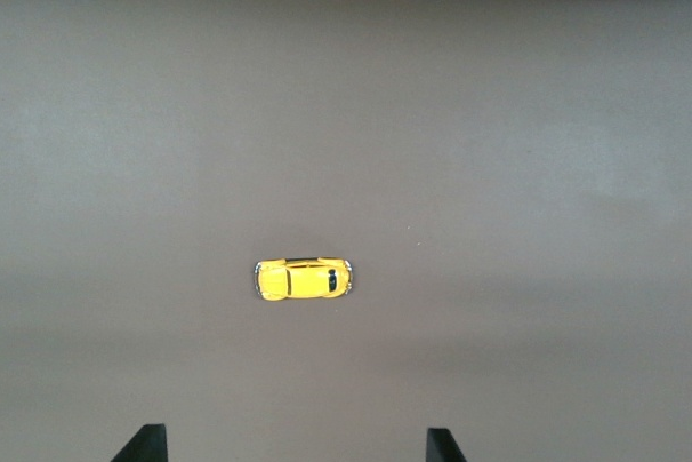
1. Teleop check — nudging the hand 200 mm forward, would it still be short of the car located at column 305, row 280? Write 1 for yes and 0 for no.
1
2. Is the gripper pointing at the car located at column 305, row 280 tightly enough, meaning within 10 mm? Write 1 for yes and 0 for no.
0
